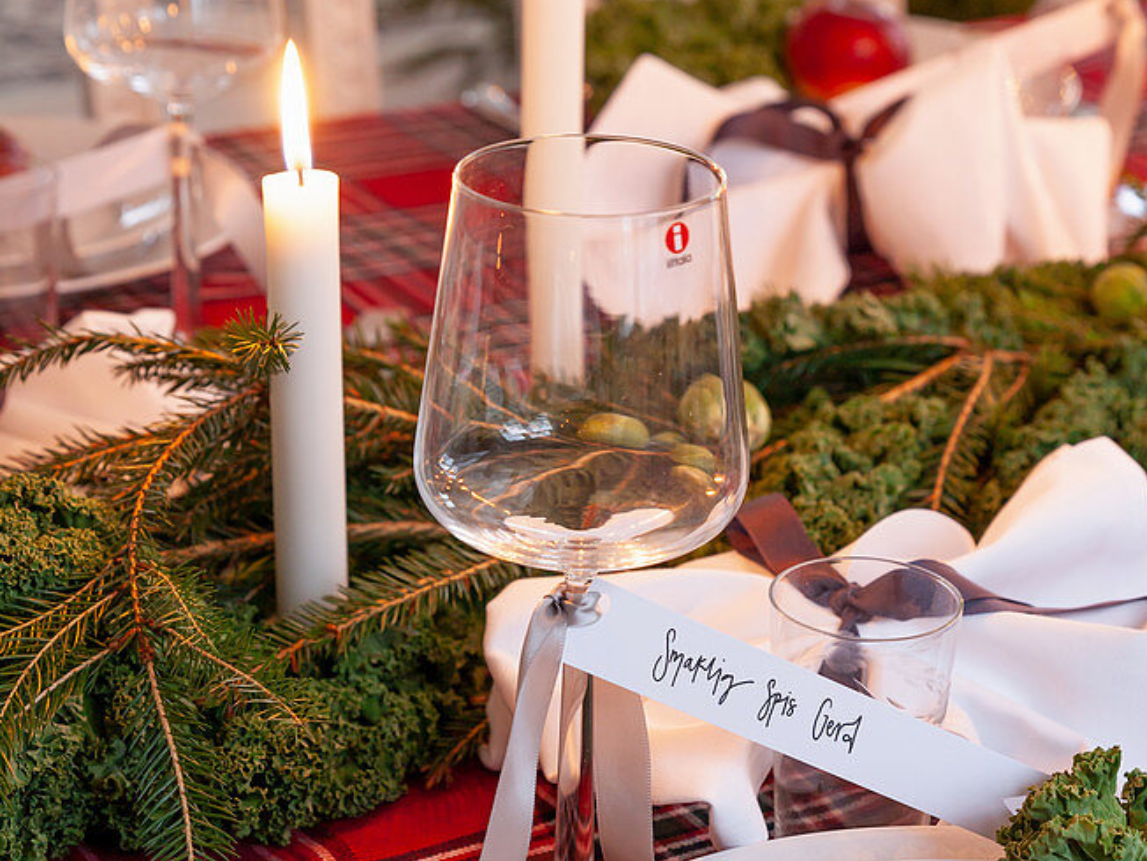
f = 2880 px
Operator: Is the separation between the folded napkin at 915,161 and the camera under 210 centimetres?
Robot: Yes
